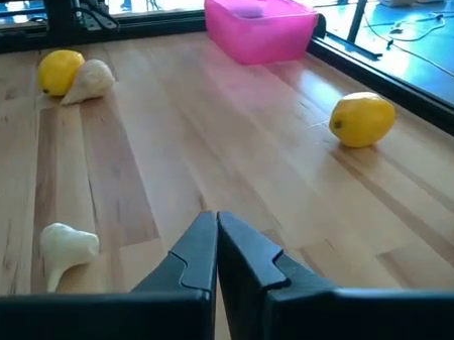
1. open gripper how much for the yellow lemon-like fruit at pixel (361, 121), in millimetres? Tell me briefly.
The yellow lemon-like fruit at pixel (361, 121) measures 51 mm across.
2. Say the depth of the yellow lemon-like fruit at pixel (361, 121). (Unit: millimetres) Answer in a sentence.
Relative to the camera, the yellow lemon-like fruit at pixel (361, 121) sits at a depth of 294 mm.
